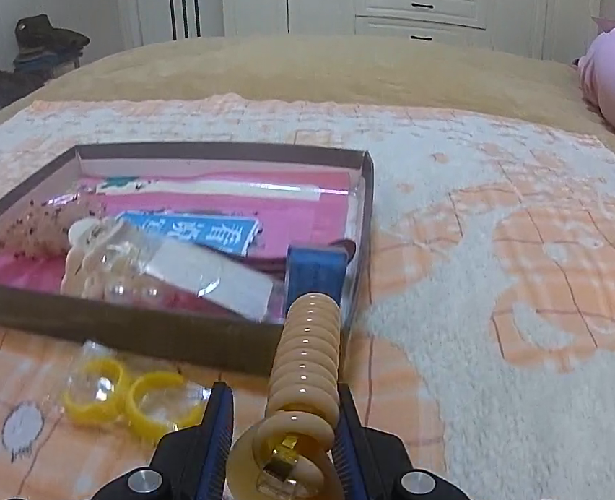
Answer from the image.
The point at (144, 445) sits 0.178 meters from the camera.
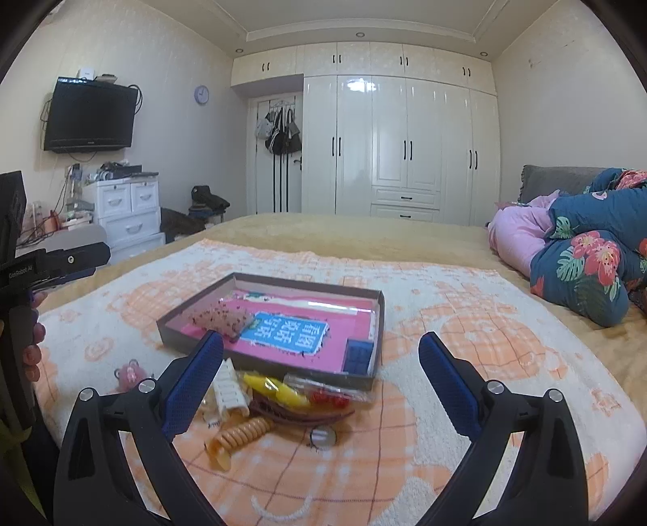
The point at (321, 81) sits 2.315 meters from the camera.
